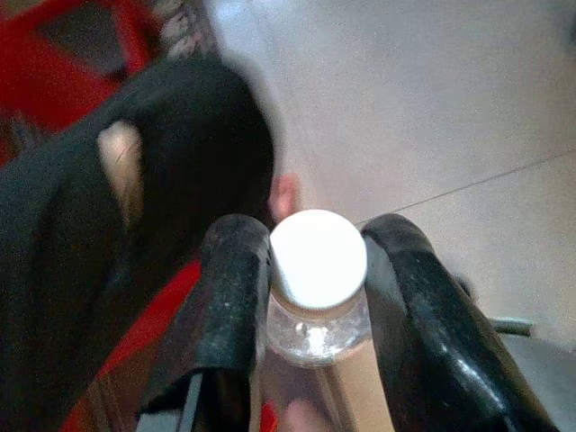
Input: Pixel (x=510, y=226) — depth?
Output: 617 millimetres.
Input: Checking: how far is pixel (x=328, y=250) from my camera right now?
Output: 94 millimetres.
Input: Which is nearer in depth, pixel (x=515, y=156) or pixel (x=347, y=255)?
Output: Pixel (x=347, y=255).
